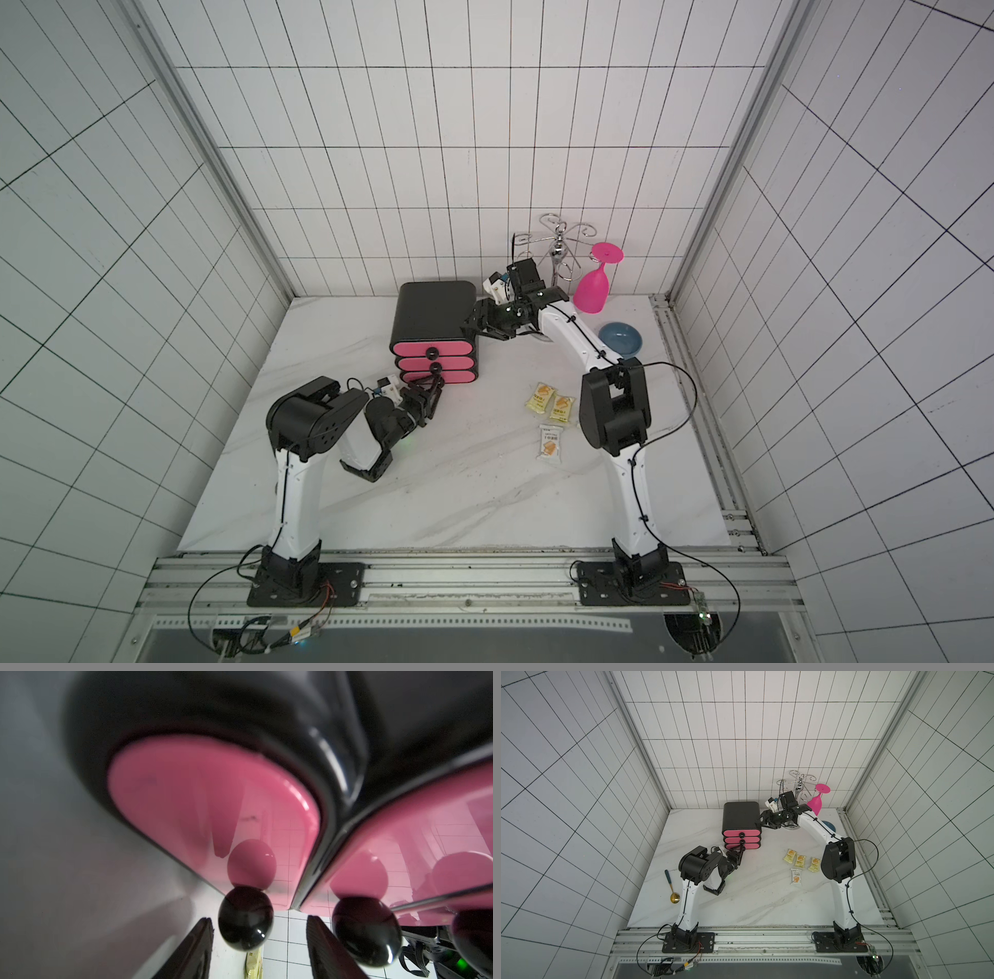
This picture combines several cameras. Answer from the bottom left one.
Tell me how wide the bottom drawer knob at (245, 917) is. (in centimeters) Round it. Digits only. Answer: 3
